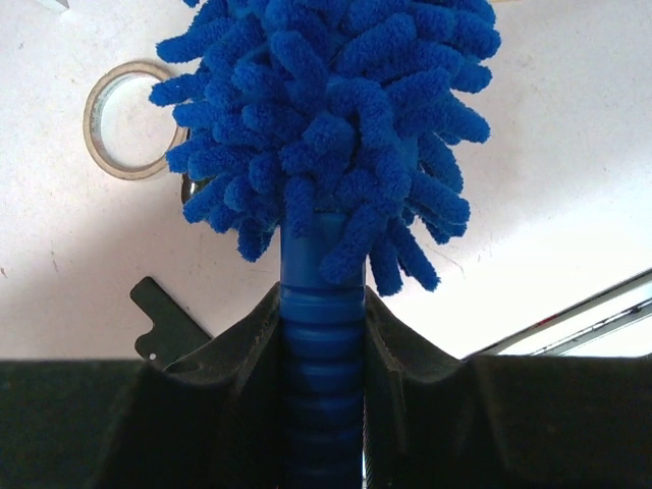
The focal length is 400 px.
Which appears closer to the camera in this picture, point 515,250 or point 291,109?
point 291,109

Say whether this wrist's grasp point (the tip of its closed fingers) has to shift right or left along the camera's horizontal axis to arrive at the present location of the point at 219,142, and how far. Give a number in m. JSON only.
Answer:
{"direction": "left", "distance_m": 0.025}

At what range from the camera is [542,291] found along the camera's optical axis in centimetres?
25.9

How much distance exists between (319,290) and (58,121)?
34.1cm

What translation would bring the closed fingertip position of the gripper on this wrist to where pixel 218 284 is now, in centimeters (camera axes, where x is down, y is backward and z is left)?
(1.3, -15.8, 8.1)

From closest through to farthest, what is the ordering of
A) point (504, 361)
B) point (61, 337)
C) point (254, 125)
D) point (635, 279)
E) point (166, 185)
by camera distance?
point (504, 361), point (254, 125), point (635, 279), point (166, 185), point (61, 337)

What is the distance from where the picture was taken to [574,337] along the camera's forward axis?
0.257m

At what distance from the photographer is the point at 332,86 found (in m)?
0.096

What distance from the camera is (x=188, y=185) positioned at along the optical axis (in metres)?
0.250

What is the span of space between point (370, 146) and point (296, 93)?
0.022 metres

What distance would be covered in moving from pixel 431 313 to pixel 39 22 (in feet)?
1.308

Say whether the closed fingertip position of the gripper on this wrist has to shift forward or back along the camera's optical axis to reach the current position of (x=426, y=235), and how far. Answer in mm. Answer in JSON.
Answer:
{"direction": "forward", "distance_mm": 124}

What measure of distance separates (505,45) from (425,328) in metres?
0.195

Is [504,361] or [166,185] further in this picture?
[166,185]

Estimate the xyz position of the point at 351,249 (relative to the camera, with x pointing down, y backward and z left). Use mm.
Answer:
(1, -102, -7)

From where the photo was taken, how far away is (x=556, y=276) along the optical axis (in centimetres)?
25.7

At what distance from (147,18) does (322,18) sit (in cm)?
28.7

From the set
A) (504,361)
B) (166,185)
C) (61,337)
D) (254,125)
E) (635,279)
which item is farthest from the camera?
(61,337)

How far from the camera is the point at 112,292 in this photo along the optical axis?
32.8cm

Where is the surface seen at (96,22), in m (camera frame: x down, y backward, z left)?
(-0.182, -0.325, 0.189)

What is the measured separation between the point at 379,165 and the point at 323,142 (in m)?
0.015

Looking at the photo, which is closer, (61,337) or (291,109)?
(291,109)

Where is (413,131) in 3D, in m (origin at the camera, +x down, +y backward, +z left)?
(-0.028, -0.100, -0.022)

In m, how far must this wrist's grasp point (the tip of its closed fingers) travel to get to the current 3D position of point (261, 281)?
0.158

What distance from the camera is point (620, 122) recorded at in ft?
0.806

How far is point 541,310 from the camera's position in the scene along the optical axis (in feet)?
0.852

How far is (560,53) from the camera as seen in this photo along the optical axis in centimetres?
25.2
